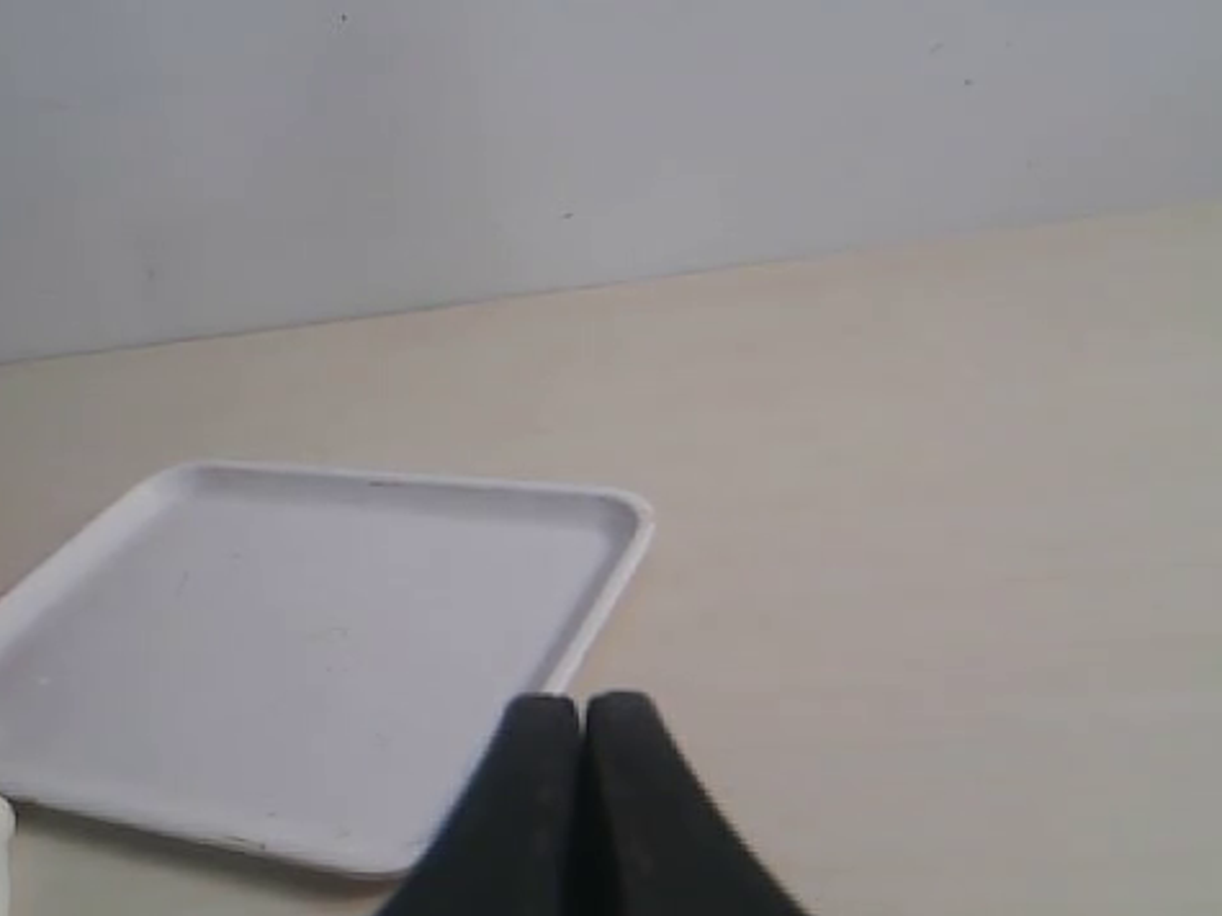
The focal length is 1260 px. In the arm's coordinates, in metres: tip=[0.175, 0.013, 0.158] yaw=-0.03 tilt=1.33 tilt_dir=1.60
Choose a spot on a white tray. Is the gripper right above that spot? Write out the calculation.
White tray: pixel (268, 659)
Where the gripper would land: below the image
Gap right in the image: about -0.157 m
Gap up in the image: about 0.262 m
Image right, in the arm's axes = (cos(yaw), sin(yaw)) = (cos(-0.03), sin(-0.03)) = (1.000, -0.030)
Image up, in the arm's axes = (-sin(yaw), cos(yaw)) = (0.030, 1.000)
Move = gap right * image right + gap up * image up = -0.157 * (1.000, -0.030) + 0.262 * (0.030, 1.000) = (-0.149, 0.267) m
New position = tip + move = (0.175, 0.013) + (-0.149, 0.267) = (0.026, 0.280) m
Distance to move = sqrt((-0.149)^2 + 0.267^2) = 0.306 m
Lined up (within 0.02 m)? 0.306 >= 0.02, so no
